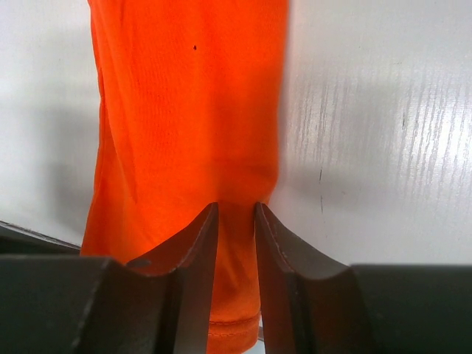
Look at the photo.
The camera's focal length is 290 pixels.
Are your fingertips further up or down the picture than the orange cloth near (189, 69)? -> down
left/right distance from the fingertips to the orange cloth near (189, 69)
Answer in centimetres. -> 2.7 centimetres left
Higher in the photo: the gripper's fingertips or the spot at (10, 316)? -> the gripper's fingertips
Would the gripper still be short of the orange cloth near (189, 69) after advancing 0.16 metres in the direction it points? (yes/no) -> no
